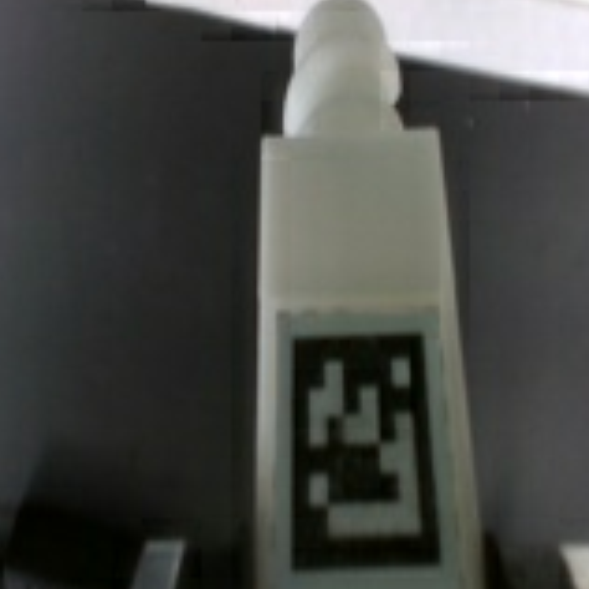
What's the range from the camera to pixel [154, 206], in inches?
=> 12.4in
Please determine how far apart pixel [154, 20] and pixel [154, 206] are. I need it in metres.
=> 0.065m
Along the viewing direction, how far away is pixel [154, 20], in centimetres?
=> 26.8cm
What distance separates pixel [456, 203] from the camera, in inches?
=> 11.7in
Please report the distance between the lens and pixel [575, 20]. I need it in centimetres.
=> 21.8cm
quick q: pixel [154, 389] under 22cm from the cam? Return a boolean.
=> false
